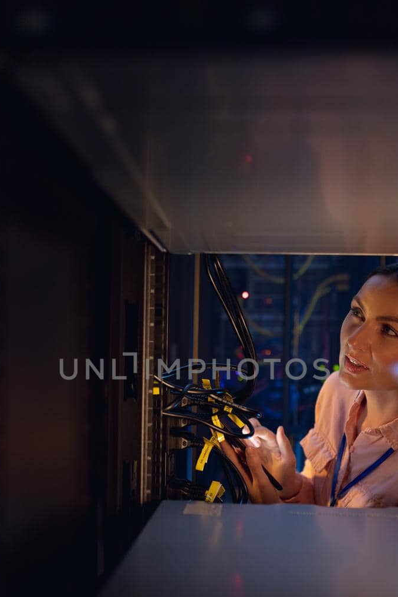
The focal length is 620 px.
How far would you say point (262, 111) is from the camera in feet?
1.73

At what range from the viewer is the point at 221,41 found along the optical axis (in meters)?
0.37

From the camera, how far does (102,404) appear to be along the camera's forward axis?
77cm

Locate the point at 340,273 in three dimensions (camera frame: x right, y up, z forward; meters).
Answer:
(1.27, 0.22, 5.68)

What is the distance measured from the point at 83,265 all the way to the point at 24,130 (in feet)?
0.70

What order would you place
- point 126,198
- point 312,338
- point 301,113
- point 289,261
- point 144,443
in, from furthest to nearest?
1. point 312,338
2. point 289,261
3. point 144,443
4. point 126,198
5. point 301,113

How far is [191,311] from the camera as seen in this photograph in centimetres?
327

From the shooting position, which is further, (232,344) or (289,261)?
(232,344)

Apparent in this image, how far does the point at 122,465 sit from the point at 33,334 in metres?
0.42

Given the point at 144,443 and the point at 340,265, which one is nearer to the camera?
the point at 144,443

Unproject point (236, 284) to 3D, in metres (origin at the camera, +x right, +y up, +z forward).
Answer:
(0.31, 0.11, 5.20)

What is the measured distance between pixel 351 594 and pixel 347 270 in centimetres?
526

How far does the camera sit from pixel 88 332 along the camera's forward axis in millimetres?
729

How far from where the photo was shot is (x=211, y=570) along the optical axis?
0.64 metres

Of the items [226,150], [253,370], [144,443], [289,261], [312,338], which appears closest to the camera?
[226,150]

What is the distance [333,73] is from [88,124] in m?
0.23

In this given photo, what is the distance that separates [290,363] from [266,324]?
3.97ft

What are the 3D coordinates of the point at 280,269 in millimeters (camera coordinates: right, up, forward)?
(691, 237, 5339)

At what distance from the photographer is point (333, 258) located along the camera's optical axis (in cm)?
562

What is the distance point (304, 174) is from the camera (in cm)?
72

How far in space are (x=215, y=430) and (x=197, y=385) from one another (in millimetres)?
102

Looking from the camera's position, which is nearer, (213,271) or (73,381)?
(73,381)

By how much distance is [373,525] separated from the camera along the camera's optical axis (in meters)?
0.86
